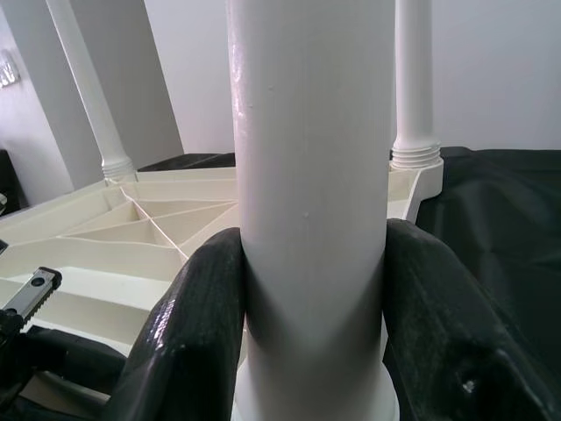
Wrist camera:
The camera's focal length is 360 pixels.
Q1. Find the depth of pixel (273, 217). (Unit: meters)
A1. ~0.075m

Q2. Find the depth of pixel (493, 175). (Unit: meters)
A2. ~0.429m

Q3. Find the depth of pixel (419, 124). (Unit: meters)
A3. ~0.359m

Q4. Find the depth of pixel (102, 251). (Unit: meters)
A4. ~0.329m

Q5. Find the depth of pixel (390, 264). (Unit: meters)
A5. ~0.079m

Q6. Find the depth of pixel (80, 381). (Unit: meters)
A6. ~0.196m

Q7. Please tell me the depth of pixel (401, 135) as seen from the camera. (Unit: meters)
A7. ~0.372m

